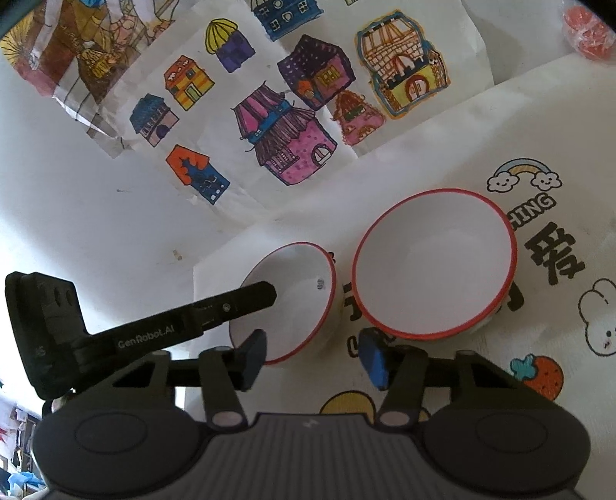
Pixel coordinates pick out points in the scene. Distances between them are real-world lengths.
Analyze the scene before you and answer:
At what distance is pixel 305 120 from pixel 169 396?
0.875ft

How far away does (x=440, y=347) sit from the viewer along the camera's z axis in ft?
0.47

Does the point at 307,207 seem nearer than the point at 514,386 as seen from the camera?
No

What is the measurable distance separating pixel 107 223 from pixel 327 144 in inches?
11.92

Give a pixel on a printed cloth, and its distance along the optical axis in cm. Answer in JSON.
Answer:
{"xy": [547, 308], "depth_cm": 11.5}

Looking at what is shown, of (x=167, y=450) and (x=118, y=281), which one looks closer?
(x=167, y=450)

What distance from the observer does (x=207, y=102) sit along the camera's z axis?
228 millimetres

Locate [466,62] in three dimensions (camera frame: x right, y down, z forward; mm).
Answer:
(162, -216, 206)

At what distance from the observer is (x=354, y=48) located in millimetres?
205

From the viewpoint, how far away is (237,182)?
0.30 m

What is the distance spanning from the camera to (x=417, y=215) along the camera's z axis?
0.16 metres

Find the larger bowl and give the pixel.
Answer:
[435,265]

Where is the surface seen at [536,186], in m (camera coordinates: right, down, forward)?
(0.161, -0.058, 0.149)

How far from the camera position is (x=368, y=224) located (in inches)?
9.05

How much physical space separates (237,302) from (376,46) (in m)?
0.26

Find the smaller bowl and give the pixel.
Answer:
(297,308)

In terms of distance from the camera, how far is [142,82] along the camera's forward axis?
195mm

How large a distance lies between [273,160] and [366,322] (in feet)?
0.65

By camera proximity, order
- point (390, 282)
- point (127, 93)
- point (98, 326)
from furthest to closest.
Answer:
point (98, 326), point (127, 93), point (390, 282)

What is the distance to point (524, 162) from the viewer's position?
0.537 feet
